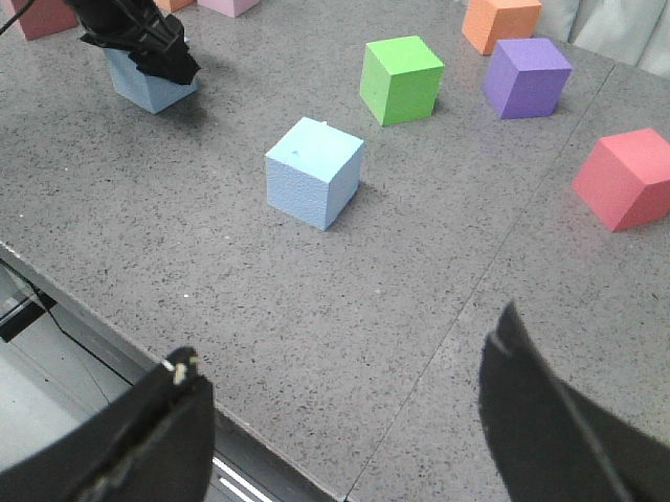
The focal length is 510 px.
farthest of the surface at column 409, row 30 and the surface at column 90, row 451: surface at column 409, row 30
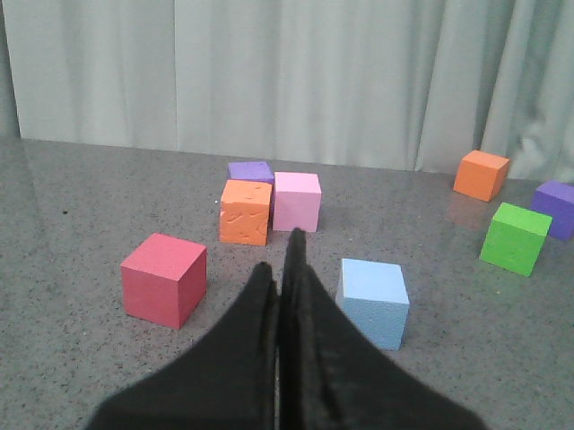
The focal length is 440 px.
farthest of the surface at column 221, row 296 and the surface at column 232, row 219: surface at column 232, row 219
